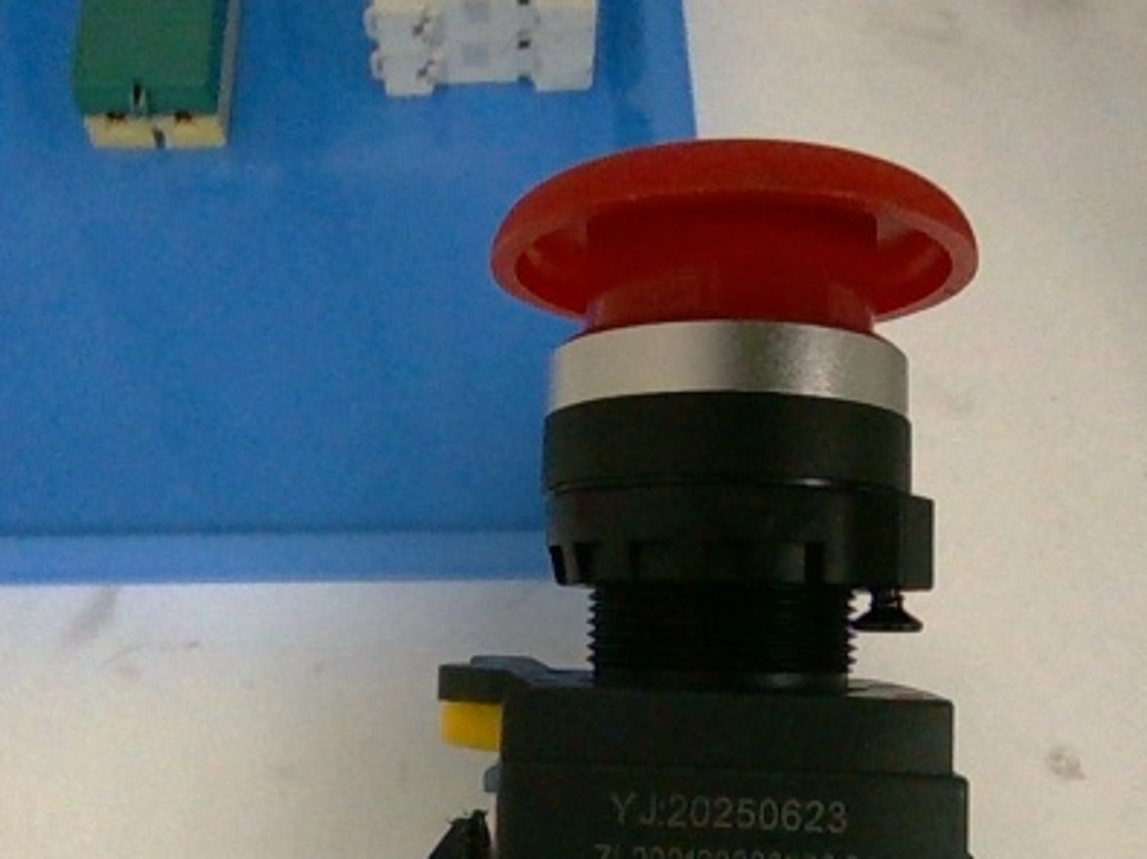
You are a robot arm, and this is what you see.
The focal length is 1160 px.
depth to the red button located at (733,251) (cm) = 7.7
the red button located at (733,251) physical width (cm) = 1.1
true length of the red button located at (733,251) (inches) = 1.3
